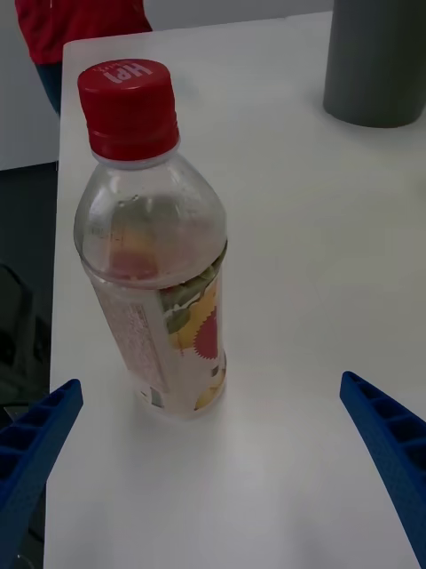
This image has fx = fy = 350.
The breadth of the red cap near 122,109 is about 2.8 cm.
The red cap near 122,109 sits 10.2 cm from the camera.
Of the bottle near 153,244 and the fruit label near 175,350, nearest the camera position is the bottle.
